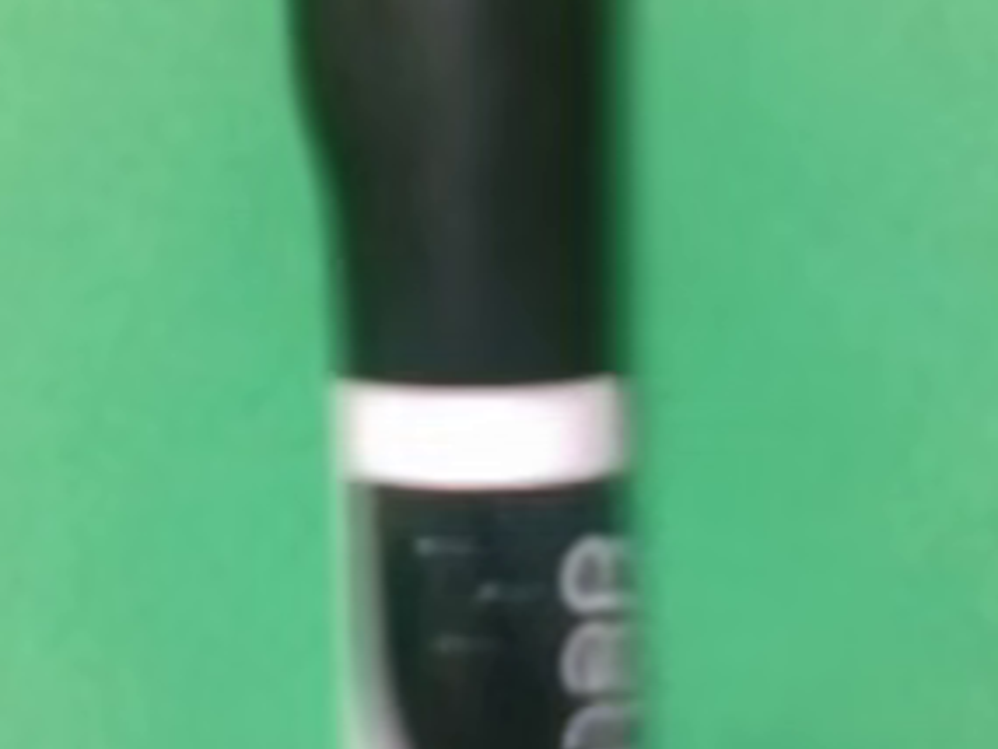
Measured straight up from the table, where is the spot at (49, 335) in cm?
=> 0.0
